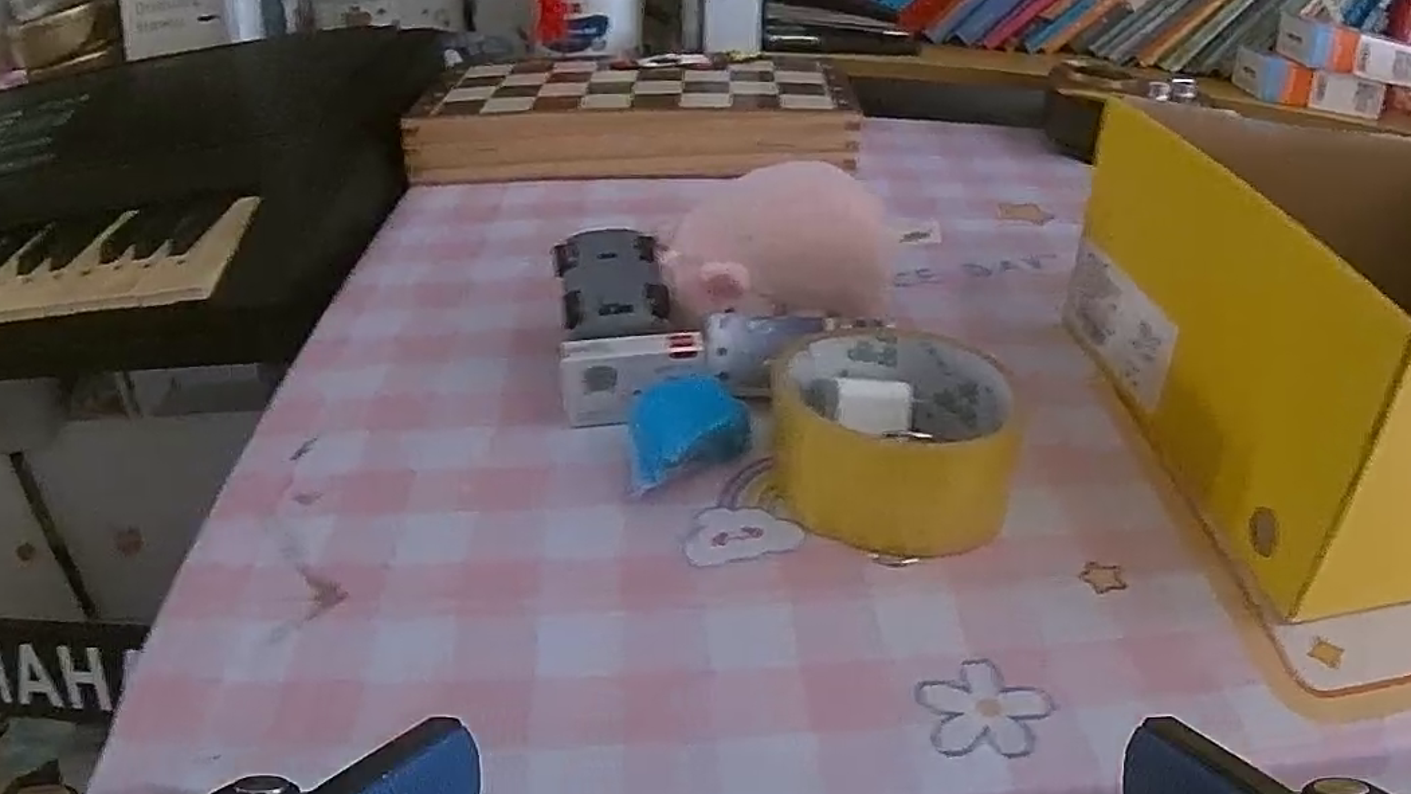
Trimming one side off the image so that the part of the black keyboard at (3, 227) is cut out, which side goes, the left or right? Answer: left
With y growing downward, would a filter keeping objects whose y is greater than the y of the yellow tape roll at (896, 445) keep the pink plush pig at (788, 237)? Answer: no
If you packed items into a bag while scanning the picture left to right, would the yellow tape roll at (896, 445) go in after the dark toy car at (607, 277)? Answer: yes
